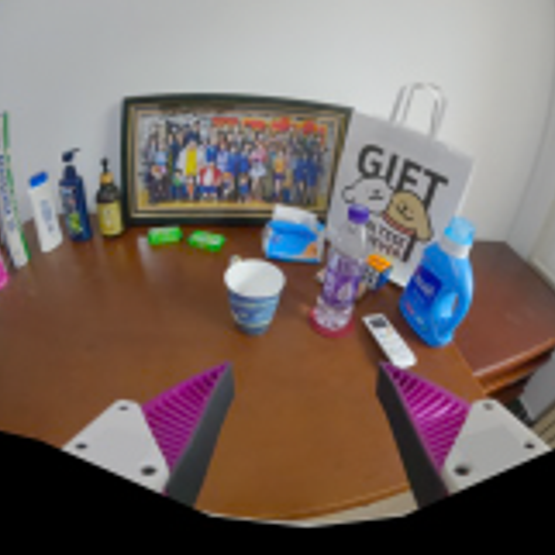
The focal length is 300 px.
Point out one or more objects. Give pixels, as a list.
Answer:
- clear glass (339,291)
- white cup (256,291)

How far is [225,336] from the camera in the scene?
0.514 m

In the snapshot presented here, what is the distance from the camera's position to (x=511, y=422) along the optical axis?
6.9cm

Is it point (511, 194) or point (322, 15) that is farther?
point (511, 194)

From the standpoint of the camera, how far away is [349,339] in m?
0.535

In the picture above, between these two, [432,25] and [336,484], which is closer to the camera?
[336,484]

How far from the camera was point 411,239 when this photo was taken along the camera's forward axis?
23.62 inches

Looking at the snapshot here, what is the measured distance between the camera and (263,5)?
0.520m

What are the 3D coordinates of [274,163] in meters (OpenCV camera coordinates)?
(-0.013, -0.296, 0.750)

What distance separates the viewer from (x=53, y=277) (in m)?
0.549

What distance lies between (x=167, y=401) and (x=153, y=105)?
73.2 cm

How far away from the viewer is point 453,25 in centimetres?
55.3

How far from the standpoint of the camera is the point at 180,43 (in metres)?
0.553

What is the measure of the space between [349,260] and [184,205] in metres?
0.503

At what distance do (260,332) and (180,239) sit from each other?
354mm

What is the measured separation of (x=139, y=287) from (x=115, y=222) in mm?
222

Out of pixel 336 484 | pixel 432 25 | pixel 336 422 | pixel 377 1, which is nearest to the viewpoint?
pixel 336 484

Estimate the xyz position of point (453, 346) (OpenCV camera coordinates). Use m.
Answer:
(0.352, 0.148, 0.527)
